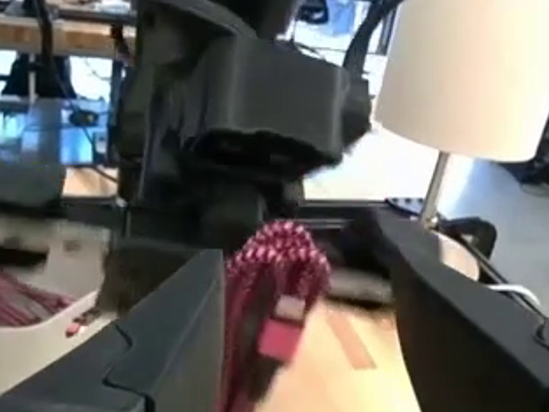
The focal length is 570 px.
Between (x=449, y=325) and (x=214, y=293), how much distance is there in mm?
35

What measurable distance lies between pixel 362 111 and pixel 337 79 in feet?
0.05

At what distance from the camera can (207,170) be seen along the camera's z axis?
0.21m

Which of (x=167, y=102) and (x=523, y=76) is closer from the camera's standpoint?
(x=167, y=102)

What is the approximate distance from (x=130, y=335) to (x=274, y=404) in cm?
39.4

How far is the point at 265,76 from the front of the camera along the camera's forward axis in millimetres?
179

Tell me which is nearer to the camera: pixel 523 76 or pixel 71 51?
pixel 523 76

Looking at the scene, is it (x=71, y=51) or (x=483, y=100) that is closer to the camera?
(x=483, y=100)

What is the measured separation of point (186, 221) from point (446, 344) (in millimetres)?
142

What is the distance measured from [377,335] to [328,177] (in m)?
0.33

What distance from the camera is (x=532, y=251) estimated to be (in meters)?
2.65

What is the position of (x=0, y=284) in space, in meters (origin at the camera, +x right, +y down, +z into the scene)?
(-0.226, 0.065, 0.469)

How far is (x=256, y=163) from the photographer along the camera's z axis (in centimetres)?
20.5

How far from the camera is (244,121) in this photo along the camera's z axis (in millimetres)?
177

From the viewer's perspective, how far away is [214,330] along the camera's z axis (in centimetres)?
8.9

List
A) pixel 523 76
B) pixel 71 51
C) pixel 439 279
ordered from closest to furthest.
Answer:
1. pixel 439 279
2. pixel 523 76
3. pixel 71 51

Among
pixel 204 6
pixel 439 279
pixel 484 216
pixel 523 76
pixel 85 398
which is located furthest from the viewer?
pixel 484 216

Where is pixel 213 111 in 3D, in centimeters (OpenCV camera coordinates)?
(-2.0, -3.0, 18.1)

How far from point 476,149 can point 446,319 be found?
17.53 inches

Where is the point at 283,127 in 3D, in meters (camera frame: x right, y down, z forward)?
(0.003, -0.025, 0.179)

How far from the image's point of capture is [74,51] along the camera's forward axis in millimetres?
1456

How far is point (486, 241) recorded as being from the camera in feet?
2.34

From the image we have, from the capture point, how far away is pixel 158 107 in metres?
0.23
